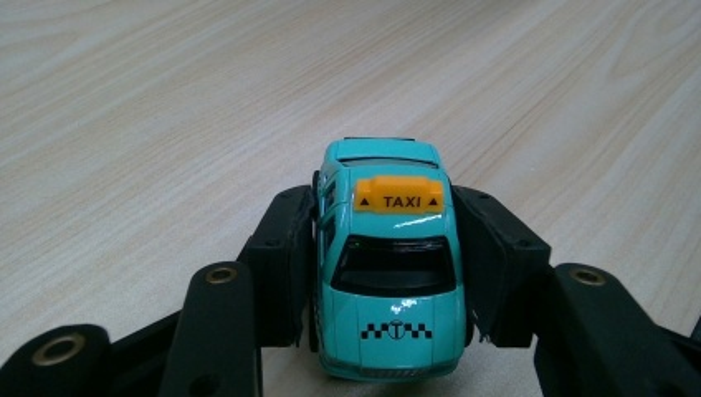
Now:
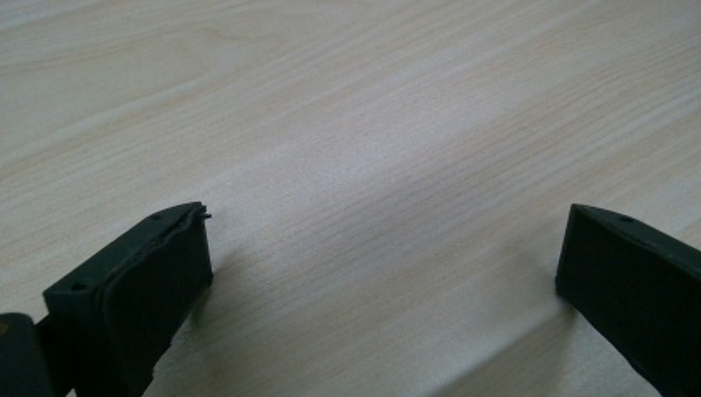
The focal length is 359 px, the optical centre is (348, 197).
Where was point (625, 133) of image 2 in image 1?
[171, 203]
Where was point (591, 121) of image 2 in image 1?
[139, 197]
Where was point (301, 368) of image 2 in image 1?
out of view
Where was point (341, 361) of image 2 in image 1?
out of view
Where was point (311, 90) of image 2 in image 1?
out of view
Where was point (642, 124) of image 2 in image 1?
[191, 190]
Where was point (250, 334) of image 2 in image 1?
out of view
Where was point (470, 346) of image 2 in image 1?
out of view
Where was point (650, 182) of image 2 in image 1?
[178, 253]
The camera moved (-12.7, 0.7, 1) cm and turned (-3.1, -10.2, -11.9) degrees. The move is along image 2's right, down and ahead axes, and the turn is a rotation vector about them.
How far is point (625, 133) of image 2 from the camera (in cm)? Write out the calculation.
Same point in image 1: (171, 203)
Lens distortion: small
Without the rotation = (171, 203) rotated by (3.1, 10.2, 11.9) degrees = (248, 156)
Parallax in x = 248 - 625 = -377 px
Pixels from centre = 248 - 348 = -100 px
Depth = (focal length · move right - pixels from centre · move ahead) / parallax = (359 · (-12.7) - (-100) · 1) / (-377) = (-4559.3 - (-100)) / (-377) = -4459.3 / (-377) = 11.8 cm
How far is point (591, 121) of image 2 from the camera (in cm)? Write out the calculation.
Same point in image 1: (139, 197)
Lens distortion: small
Without the rotation = (139, 197) rotated by (3.1, 10.2, 11.9) degrees = (222, 145)
Parallax in x = 222 - 591 = -369 px
Pixels from centre = 222 - 348 = -126 px
Depth = (focal length · move right - pixels from centre · move ahead) / parallax = (359 · (-12.7) - (-126) · 1) / (-369) = (-4559.3 - (-126)) / (-369) = -4433.3 / (-369) = 12.0 cm
